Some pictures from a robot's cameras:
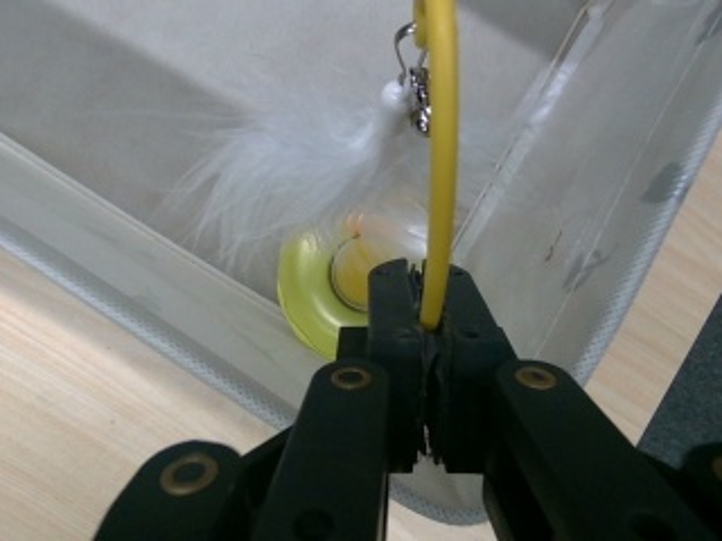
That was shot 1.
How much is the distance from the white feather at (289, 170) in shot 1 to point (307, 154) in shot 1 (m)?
approximately 0.015 m
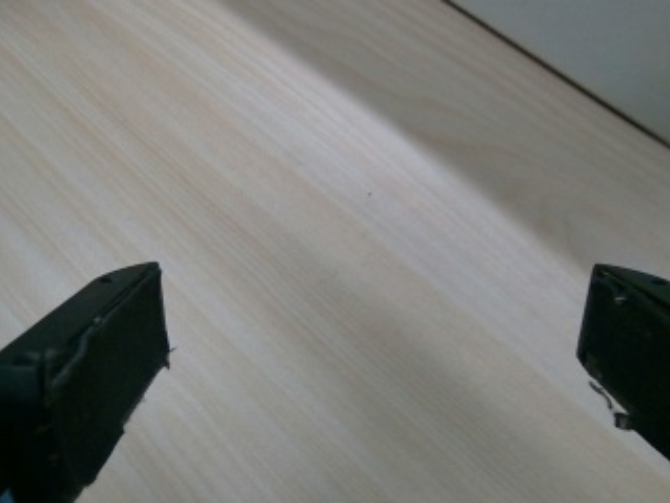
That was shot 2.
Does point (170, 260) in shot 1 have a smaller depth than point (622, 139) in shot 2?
no
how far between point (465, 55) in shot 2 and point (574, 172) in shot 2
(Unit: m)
approximately 0.084 m
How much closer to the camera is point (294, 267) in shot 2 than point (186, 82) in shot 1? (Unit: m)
0.088 m
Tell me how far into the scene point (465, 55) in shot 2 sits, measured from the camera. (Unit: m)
approximately 0.243 m
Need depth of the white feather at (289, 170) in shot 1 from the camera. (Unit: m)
approximately 0.300 m
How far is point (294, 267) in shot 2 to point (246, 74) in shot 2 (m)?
approximately 0.113 m
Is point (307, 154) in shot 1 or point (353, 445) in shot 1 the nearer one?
point (353, 445) in shot 1
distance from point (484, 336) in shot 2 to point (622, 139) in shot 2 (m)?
approximately 0.121 m
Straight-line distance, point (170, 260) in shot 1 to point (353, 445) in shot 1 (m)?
approximately 0.257 m
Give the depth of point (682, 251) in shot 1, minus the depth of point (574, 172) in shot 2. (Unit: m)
0.085 m
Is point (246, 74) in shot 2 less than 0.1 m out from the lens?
no
